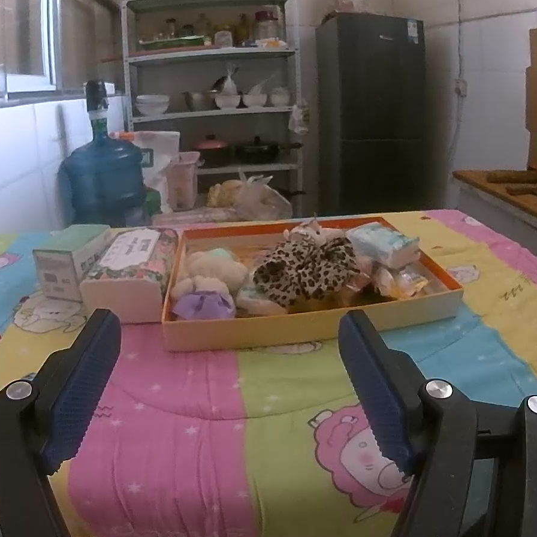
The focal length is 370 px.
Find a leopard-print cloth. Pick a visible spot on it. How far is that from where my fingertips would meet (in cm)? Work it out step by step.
Where the fingertips would meet: at (235, 318), depth ~ 12.9 cm
Leopard-print cloth: at (298, 267), depth ~ 36.9 cm
Ahead = object depth - fingertip depth = 36.9 - 12.9 = 24.0 cm
Right of the fingertips ~ 6.6 cm
Down from the fingertips ~ 1.5 cm
Distance = sqrt(ahead**2 + right**2 + down**2) = sqrt(24.0**2 + 6.6**2 + 1.5**2) = 24.9 cm
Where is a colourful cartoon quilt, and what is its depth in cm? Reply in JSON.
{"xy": [211, 465], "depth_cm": 20.3}
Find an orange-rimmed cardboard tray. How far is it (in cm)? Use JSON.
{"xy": [301, 326], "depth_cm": 31.5}
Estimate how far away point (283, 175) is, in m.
2.283
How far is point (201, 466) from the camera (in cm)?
20.3
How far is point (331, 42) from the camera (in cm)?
187.4
